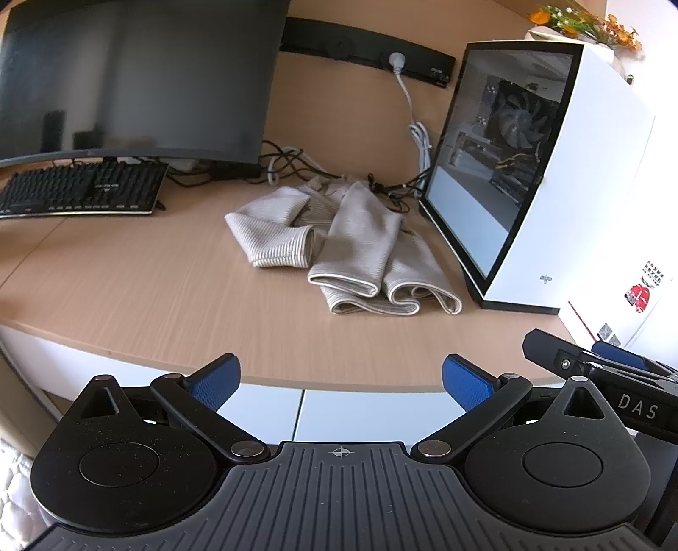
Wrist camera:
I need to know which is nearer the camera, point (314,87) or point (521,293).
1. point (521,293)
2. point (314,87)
1. point (521,293)

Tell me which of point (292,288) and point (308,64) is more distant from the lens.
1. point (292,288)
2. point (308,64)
2. point (308,64)

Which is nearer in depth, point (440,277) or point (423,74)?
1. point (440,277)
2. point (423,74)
1. point (440,277)

